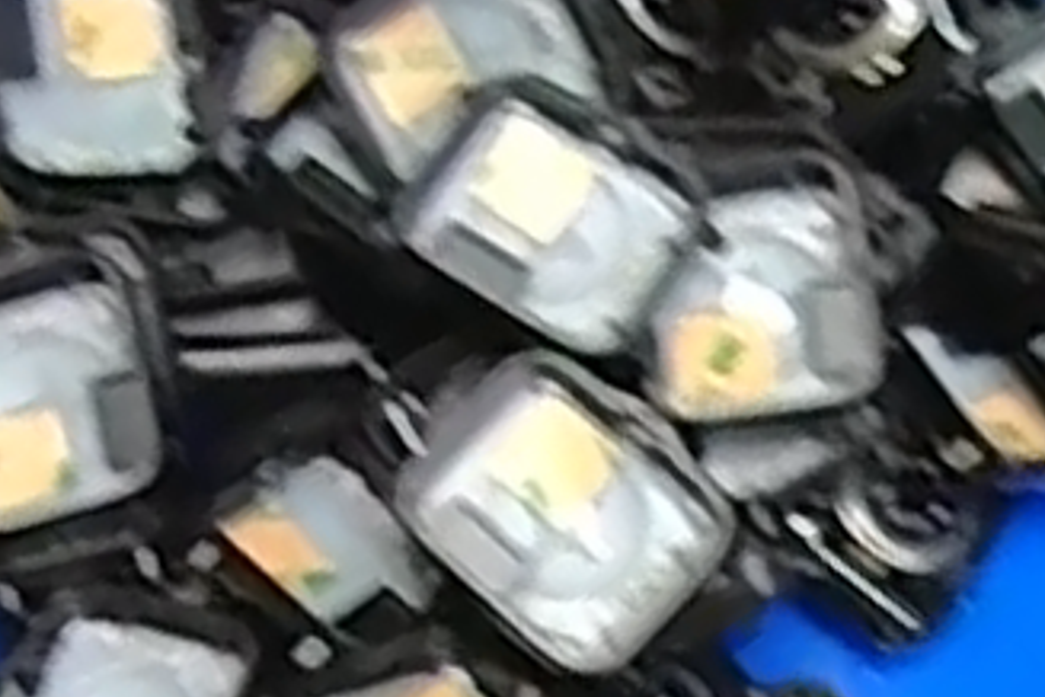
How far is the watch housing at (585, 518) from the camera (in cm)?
30.2
